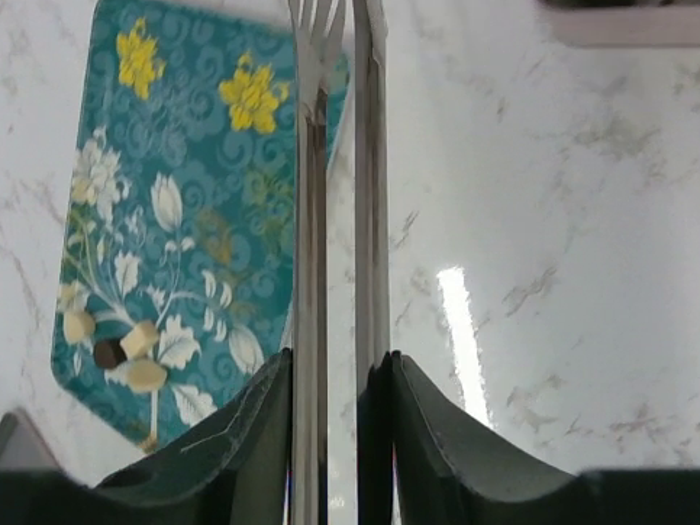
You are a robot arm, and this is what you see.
Is the point at (123, 253) in front of the point at (615, 121), as seen from the camera?
1) Yes 2) No
Answer: 2
what depth is the point at (574, 92) at
1) 118.0 cm 2) 229.5 cm 3) 31.2 cm 4) 60.7 cm
Answer: 3
Given the point at (196, 260) and the point at (331, 211), return the one closer to the camera.
1) the point at (196, 260) 2) the point at (331, 211)
Answer: 2
Work out how far the point at (616, 132) is from the point at (574, 92).
1) 2.1 cm 2) 4.9 cm 3) 1.4 cm 4) 3.2 cm
Answer: 4
